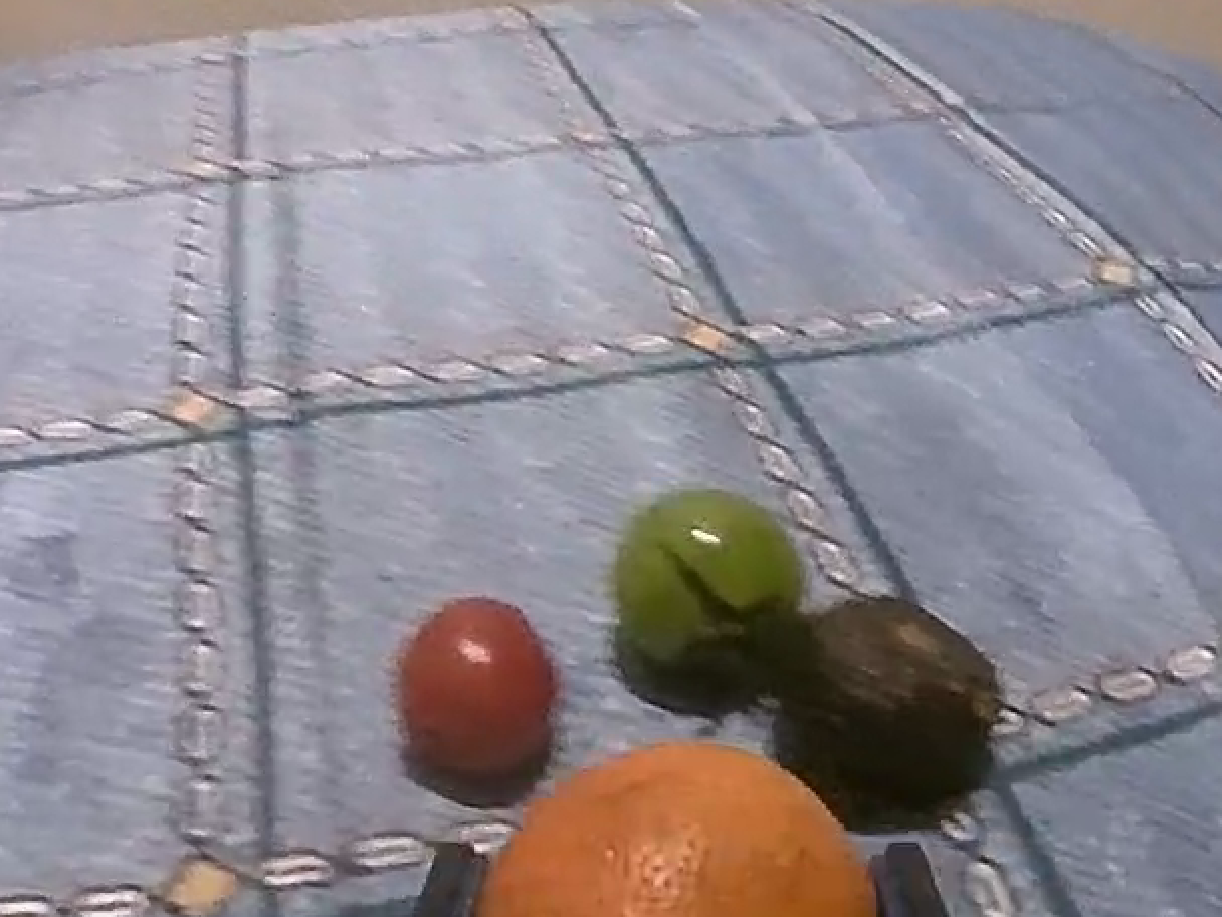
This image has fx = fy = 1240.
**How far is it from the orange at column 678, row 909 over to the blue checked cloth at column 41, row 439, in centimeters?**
Straight line: 22.6 cm.

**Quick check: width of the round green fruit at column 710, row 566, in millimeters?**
Best guess: 32 mm.

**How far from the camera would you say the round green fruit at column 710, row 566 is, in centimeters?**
About 21.1 cm.

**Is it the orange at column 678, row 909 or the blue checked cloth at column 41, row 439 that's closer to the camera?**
The orange is the nearer one.

